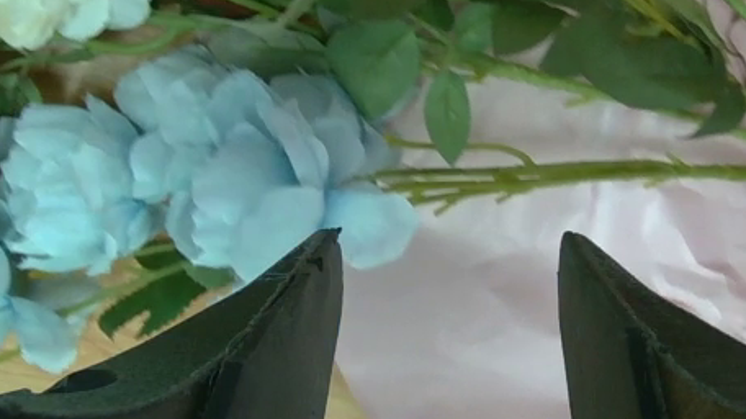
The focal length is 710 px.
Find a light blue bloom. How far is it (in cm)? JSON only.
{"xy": [82, 221], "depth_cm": 19.2}
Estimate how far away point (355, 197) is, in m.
0.21
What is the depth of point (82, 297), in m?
0.23
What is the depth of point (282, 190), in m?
0.20
